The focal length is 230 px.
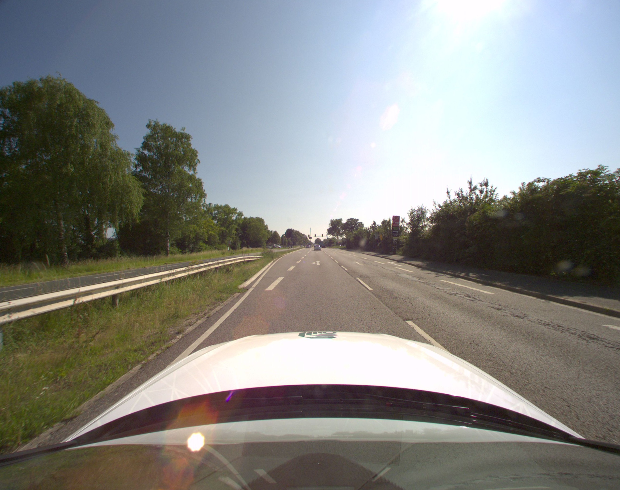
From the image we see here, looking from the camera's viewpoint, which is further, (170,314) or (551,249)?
(551,249)

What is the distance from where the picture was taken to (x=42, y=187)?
648 inches

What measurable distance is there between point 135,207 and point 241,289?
1847 cm

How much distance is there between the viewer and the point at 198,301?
676cm

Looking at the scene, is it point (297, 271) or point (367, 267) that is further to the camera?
point (367, 267)

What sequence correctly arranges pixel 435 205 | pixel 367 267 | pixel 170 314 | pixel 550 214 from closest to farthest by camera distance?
1. pixel 170 314
2. pixel 550 214
3. pixel 367 267
4. pixel 435 205

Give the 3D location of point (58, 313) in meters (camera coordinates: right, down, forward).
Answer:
(-4.37, 1.18, 3.96)

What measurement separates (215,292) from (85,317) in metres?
3.52

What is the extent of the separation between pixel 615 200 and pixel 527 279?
144 inches

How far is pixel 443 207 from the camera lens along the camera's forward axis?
16.9 metres

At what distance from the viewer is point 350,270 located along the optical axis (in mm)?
14001

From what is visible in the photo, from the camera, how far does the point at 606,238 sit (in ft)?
26.1

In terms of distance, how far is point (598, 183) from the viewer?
9.51m

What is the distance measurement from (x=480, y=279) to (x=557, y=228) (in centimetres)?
373

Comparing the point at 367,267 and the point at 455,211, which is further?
the point at 455,211

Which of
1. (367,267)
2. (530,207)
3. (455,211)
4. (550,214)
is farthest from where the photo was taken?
(455,211)

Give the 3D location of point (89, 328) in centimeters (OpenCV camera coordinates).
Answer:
(-422, 158, 435)

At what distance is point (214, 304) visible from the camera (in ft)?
22.4

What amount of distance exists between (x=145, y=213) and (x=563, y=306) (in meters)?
38.9

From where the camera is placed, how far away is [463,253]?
576 inches

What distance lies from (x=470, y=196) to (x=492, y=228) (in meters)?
4.57

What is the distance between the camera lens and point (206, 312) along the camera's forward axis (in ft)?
19.5

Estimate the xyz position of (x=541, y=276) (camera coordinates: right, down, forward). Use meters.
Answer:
(9.76, 1.40, 9.95)
